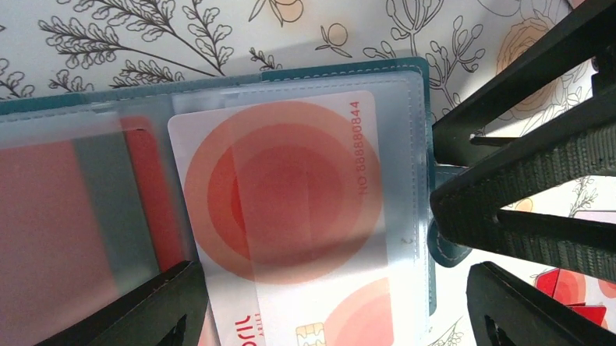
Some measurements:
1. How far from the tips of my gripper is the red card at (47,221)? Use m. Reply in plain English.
About 0.072 m from the red card at (47,221).
